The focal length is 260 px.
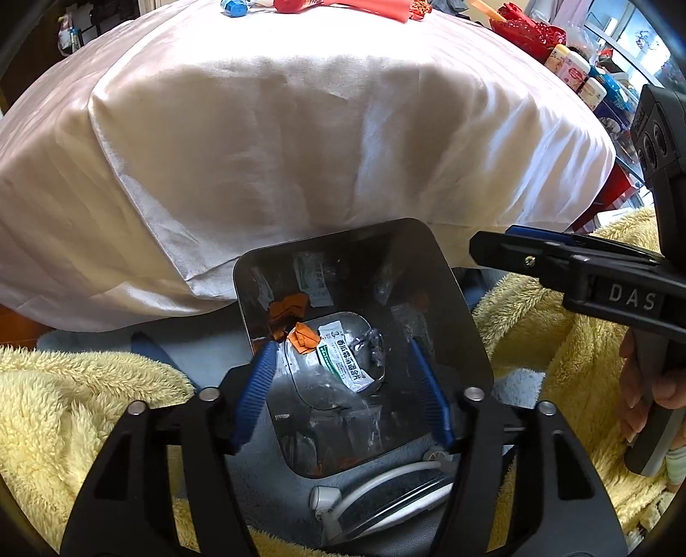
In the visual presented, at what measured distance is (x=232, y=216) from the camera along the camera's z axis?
18.7 centimetres

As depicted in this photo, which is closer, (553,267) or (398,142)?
(553,267)

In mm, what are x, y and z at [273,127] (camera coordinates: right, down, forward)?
(-41, -86, 133)

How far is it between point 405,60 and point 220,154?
0.124 m

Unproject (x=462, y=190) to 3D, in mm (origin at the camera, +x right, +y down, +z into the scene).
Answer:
(115, -83, 229)

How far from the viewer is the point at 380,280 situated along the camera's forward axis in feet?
1.187

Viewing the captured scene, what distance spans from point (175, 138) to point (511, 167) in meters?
0.277

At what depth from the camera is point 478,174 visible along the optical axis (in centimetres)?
20.9

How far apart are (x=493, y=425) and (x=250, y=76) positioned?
0.175 m

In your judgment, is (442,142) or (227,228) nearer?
(442,142)

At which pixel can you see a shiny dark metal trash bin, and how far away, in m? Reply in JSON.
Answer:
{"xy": [467, 317], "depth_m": 0.228}

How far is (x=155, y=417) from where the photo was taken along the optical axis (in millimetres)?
61

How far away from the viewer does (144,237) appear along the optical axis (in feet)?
0.544

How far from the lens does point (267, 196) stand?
0.181 meters

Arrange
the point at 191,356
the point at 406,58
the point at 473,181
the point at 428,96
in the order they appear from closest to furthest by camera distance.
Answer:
the point at 406,58 < the point at 428,96 < the point at 473,181 < the point at 191,356

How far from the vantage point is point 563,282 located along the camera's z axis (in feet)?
0.271

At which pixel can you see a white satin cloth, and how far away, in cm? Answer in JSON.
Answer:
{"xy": [299, 128], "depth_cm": 13.8}

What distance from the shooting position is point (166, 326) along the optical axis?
0.370m

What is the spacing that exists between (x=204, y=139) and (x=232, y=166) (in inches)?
1.10
